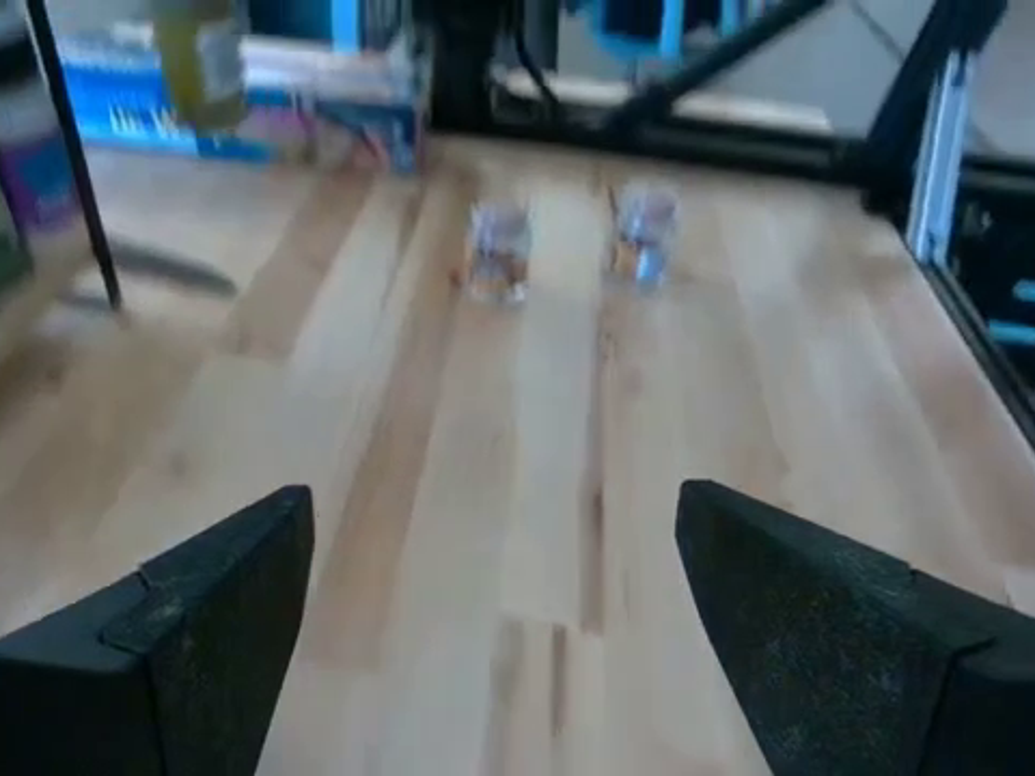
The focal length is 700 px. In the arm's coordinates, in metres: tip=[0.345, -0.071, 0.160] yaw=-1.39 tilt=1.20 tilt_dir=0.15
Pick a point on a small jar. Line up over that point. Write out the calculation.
Small jar: pixel (499, 227)
Going straight down, the gripper lands: below the picture
Gap right in the picture ≈ 0.040 m
Gap up in the picture ≈ 0.304 m
Picture right, in the arm's axes = (cos(yaw), sin(yaw)) = (cos(-1.39), sin(-1.39)) = (0.180, -0.984)
Picture up, in the arm's axes = (-sin(yaw), cos(yaw)) = (0.984, 0.180)
Move = gap right × picture right + gap up × picture up = 0.040 × (0.180, -0.984) + 0.304 × (0.984, 0.180) = (0.306, 0.015) m
Goal = tip + move = (0.345, -0.071) + (0.306, 0.015) = (0.651, -0.056) m
Distance to move = √(0.306² + 0.015²) = 0.306 m
Lined up before the move (within 0.02 m)? 0.306 ≥ 0.02, so no
